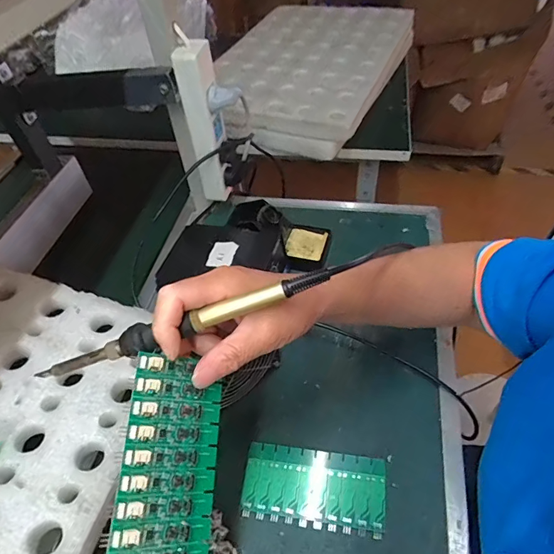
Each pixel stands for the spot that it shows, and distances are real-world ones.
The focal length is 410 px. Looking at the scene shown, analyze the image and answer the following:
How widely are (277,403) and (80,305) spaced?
260mm

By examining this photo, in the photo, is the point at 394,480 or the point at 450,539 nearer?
the point at 450,539

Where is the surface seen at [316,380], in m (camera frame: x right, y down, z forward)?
(0.047, 0.123, 0.490)

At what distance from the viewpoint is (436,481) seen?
0.414 metres

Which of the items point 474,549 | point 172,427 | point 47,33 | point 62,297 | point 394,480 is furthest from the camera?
point 47,33

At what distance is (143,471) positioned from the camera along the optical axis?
0.821 feet

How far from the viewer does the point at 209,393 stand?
0.289 meters

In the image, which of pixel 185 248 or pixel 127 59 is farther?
pixel 127 59

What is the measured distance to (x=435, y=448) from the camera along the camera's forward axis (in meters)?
0.434

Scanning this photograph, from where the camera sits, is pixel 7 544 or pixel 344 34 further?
pixel 344 34

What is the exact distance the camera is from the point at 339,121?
746mm

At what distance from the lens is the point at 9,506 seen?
0.357 m

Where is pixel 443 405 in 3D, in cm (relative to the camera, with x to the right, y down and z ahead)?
(18.5, 14.3, 45.9)

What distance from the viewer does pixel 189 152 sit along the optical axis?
1.996 ft

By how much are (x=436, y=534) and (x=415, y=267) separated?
0.252 metres

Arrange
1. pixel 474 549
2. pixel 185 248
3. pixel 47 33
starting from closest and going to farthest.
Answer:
1. pixel 474 549
2. pixel 185 248
3. pixel 47 33

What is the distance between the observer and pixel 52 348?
1.489 feet

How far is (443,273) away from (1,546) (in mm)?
436

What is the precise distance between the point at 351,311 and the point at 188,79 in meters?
0.368

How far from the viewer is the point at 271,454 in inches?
17.00

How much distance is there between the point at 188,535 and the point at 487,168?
207.8 centimetres

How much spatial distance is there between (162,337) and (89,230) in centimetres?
55.6

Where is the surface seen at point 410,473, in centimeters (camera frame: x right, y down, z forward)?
(13.7, 20.2, 42.4)
